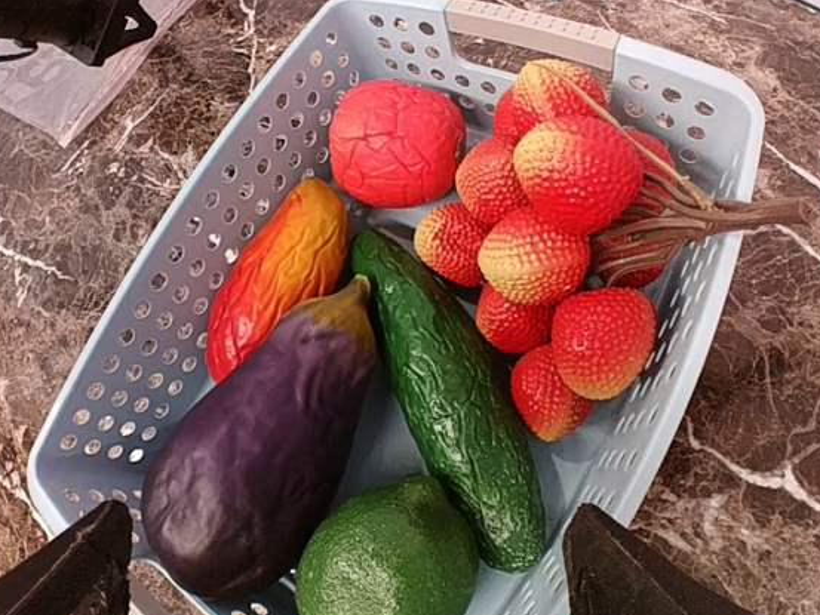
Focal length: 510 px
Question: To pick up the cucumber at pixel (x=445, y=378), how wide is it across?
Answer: approximately 4.1 cm

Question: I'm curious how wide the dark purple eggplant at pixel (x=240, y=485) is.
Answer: approximately 6.2 cm

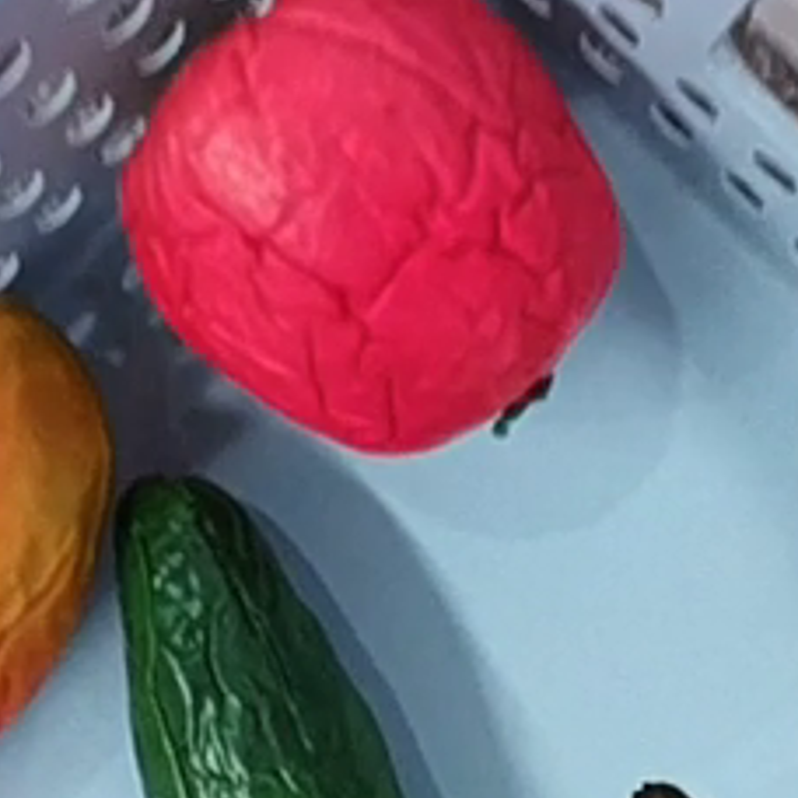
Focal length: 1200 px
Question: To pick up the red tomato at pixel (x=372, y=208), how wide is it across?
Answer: approximately 5.9 cm

